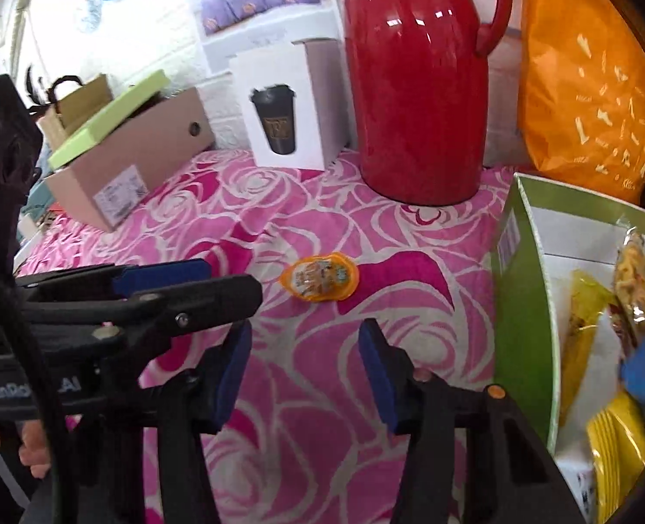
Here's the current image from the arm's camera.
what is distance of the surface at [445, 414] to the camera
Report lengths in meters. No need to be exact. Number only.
0.06
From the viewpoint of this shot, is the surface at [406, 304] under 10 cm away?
no
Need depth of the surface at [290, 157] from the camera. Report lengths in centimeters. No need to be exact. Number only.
29
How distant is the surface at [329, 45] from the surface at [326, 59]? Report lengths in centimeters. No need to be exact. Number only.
2
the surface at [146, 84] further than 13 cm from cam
yes
